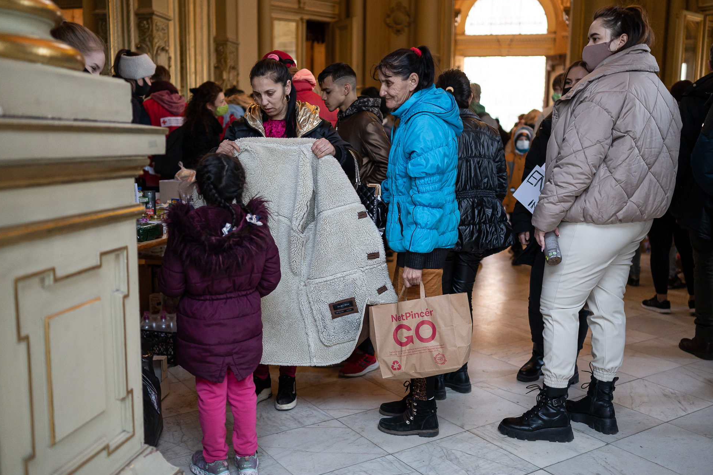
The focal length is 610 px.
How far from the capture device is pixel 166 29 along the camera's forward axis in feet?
22.5

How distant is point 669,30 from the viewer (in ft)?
35.2

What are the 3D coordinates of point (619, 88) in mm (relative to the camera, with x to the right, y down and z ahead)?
(988, -559, 2303)

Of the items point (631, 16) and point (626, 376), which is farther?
point (626, 376)

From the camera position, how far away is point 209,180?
6.89 ft

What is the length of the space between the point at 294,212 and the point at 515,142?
4157 millimetres

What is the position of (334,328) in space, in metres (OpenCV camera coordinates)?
(-0.10, 0.39, 2.63)

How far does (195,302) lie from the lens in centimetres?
212

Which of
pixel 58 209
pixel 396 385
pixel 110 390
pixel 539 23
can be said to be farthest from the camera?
pixel 539 23

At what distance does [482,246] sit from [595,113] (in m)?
0.87

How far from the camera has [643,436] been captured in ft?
8.63

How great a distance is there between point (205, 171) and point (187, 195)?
19 centimetres

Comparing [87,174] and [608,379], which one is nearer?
[87,174]

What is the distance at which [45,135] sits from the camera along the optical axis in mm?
1046

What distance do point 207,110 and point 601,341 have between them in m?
3.09

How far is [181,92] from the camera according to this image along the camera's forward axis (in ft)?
25.1

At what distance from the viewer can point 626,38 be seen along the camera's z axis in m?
2.38

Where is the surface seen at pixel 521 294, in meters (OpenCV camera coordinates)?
(1.41, 0.49, 5.24)

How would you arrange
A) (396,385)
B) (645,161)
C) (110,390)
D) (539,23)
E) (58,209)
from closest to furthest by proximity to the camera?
(58,209)
(110,390)
(645,161)
(396,385)
(539,23)

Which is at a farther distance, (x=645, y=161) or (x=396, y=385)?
(x=396, y=385)

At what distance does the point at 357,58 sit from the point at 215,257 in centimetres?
1032

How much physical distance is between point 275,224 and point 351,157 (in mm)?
485

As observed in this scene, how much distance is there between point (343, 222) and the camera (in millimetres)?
2583
